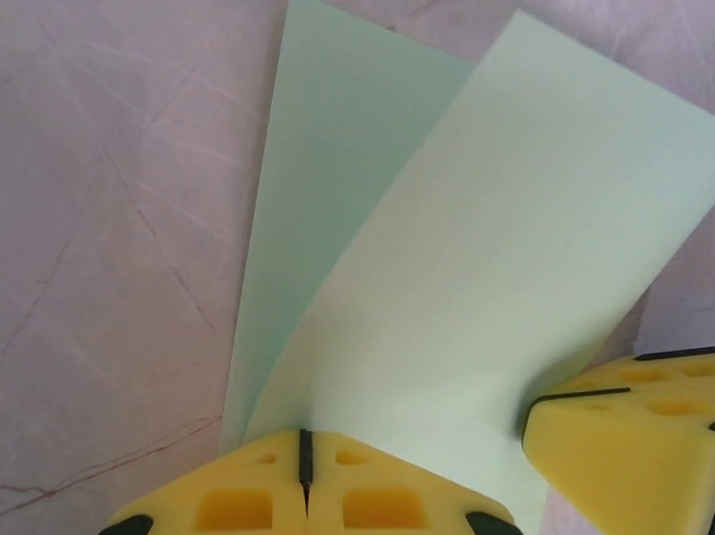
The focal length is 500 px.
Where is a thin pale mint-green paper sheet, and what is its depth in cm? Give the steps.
Pixel: (362, 92)
Edges: (221, 432), (383, 29)
Apparent size = sqrt((383 - 221)^2 + (432 - 29)^2) = 434 px
True size ≈ 7.4 cm
Depth = focal length * true size / apparent size = 500 * 7.4 / 434 = 8.5 cm
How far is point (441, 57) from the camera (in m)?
0.09
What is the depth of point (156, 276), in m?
0.07
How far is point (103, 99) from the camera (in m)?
0.07
